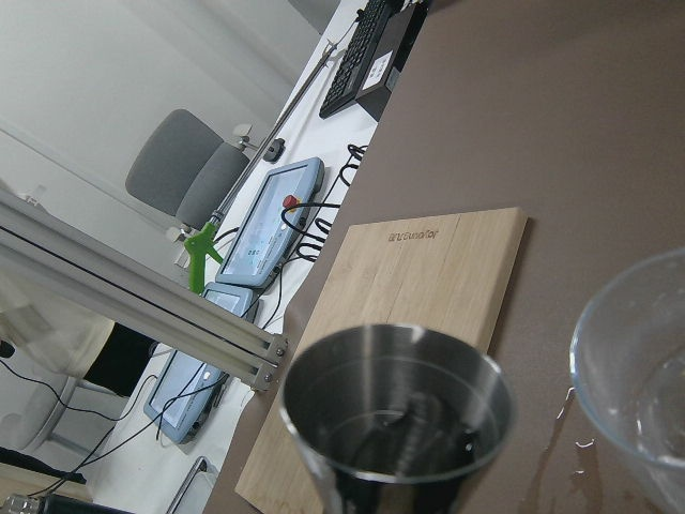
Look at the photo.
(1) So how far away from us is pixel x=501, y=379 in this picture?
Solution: The camera is 194mm from pixel x=501, y=379.
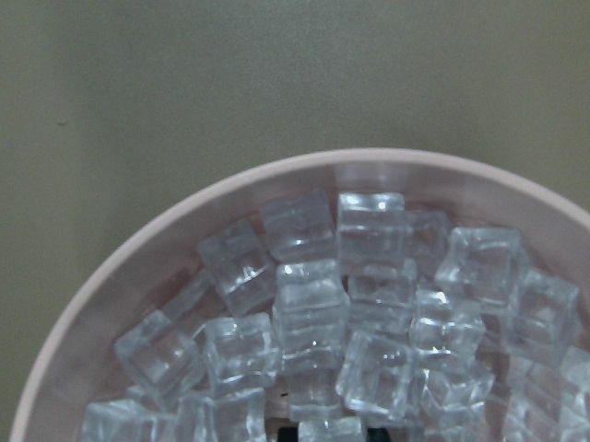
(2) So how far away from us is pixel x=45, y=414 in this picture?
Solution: The camera is 123mm from pixel x=45, y=414.
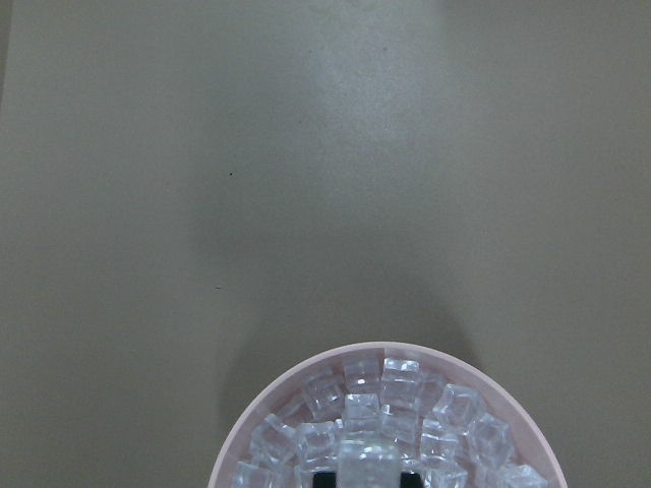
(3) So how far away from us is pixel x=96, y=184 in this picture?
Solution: The camera is 401mm from pixel x=96, y=184.
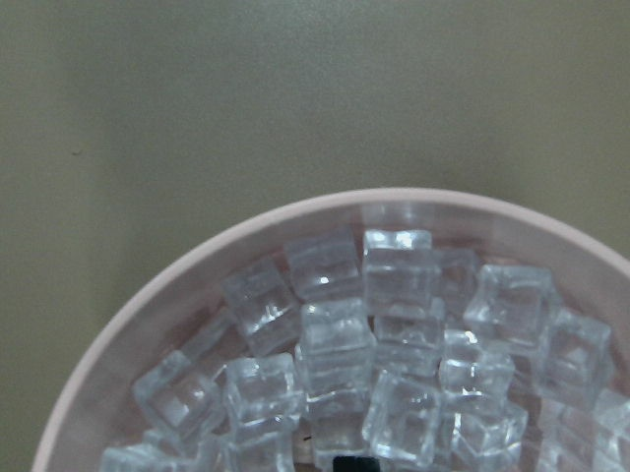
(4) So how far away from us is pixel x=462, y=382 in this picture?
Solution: The camera is 159mm from pixel x=462, y=382.
